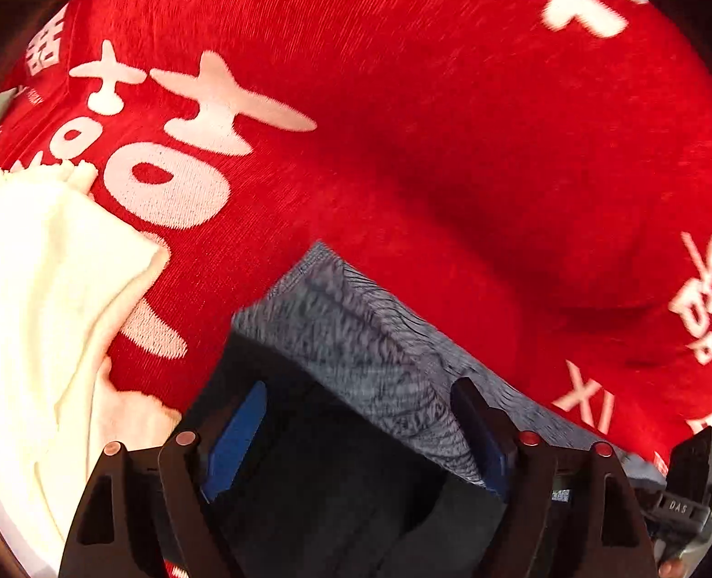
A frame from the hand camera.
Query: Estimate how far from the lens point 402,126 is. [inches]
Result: 5 inches
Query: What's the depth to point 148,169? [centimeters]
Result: 15 centimeters
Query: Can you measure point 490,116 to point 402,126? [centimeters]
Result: 5 centimeters
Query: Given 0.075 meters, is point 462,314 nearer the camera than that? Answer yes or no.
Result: no
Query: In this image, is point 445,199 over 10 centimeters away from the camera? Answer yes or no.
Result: yes
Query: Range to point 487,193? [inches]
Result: 6 inches
